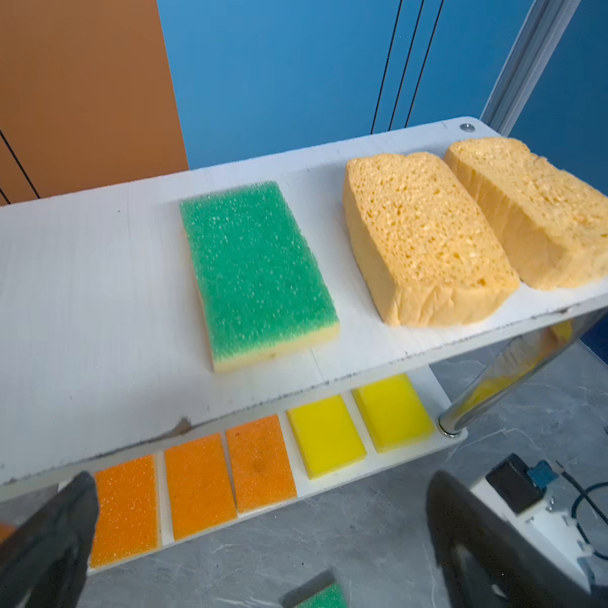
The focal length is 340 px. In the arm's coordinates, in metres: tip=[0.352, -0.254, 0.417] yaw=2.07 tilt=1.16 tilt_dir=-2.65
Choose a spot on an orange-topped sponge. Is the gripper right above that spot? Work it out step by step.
Orange-topped sponge: pixel (199, 486)
Going straight down, the gripper lands at: (257, 578)
Error right in the picture: about -0.067 m
Error up in the picture: about 0.074 m
Picture right, in the arm's axes = (cos(yaw), sin(yaw)) = (cos(2.07), sin(2.07)) = (-0.479, 0.878)
Picture up, in the arm's axes = (-sin(yaw), cos(yaw)) = (-0.878, -0.479)
Move = error right * picture right + error up * picture up = -0.067 * (-0.479, 0.878) + 0.074 * (-0.878, -0.479) = (-0.033, -0.094) m
New position = tip + move = (0.352, -0.254) + (-0.033, -0.094) = (0.319, -0.348) m
Length of the move = sqrt((-0.033)^2 + (-0.094)^2) = 0.100 m
Lined up (within 0.02 m)? 0.100 >= 0.02, so no
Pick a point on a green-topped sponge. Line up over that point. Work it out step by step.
Green-topped sponge: pixel (270, 313)
Going straight down, the gripper lands at: (257, 578)
Error right in the picture: about 0.006 m
Error up in the picture: about 0.083 m
Picture right, in the arm's axes = (cos(yaw), sin(yaw)) = (cos(2.07), sin(2.07)) = (-0.479, 0.878)
Picture up, in the arm's axes = (-sin(yaw), cos(yaw)) = (-0.878, -0.479)
Move = error right * picture right + error up * picture up = 0.006 * (-0.479, 0.878) + 0.083 * (-0.878, -0.479) = (-0.076, -0.034) m
New position = tip + move = (0.352, -0.254) + (-0.076, -0.034) = (0.276, -0.288) m
Length of the move = sqrt((-0.076)^2 + (-0.034)^2) = 0.083 m
Lined up to begin with (within 0.02 m)? 0.083 >= 0.02, so no
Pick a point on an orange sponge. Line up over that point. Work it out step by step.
Orange sponge: pixel (128, 530)
Going straight down, the gripper lands at: (257, 578)
Error right in the picture: about -0.137 m
Error up in the picture: about 0.036 m
Picture right, in the arm's axes = (cos(yaw), sin(yaw)) = (cos(2.07), sin(2.07)) = (-0.479, 0.878)
Picture up, in the arm's axes = (-sin(yaw), cos(yaw)) = (-0.878, -0.479)
Move = error right * picture right + error up * picture up = -0.137 * (-0.479, 0.878) + 0.036 * (-0.878, -0.479) = (0.034, -0.138) m
New position = tip + move = (0.352, -0.254) + (0.034, -0.138) = (0.386, -0.392) m
Length of the move = sqrt(0.034^2 + (-0.138)^2) = 0.142 m
Lined up to begin with (within 0.02 m)? 0.142 >= 0.02, so no
